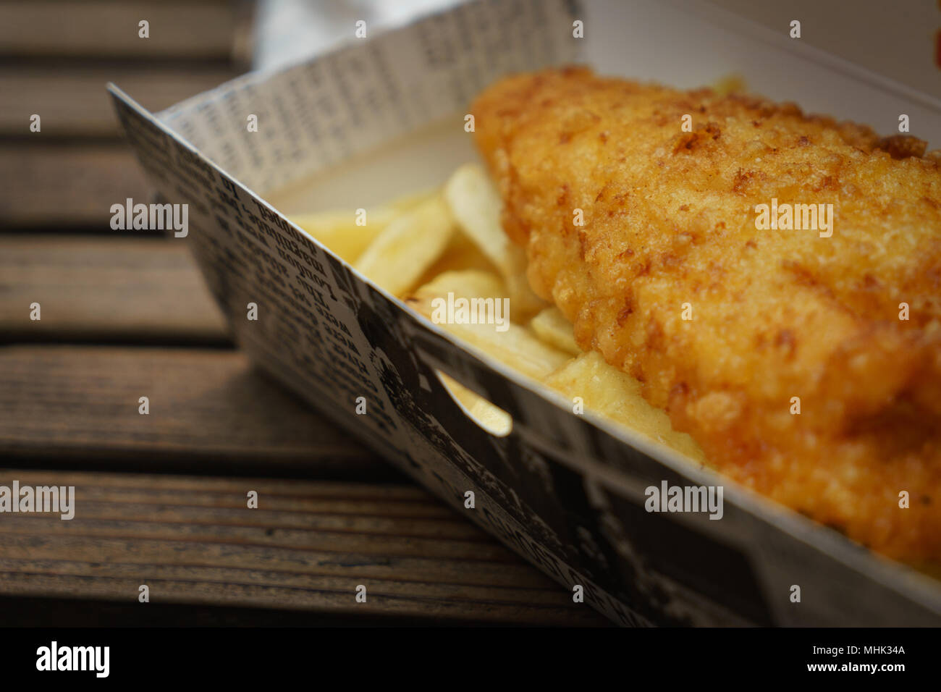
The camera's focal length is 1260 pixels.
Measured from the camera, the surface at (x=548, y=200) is 34.9 cm away.
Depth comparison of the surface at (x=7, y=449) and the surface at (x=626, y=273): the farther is the surface at (x=7, y=449).
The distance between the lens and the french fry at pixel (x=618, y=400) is 31.4 cm.
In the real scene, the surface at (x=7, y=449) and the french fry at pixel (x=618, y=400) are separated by 20.6 cm, point to point.
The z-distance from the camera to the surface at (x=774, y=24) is 43.1 cm.
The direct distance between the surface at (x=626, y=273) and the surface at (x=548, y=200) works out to 4.4 cm.
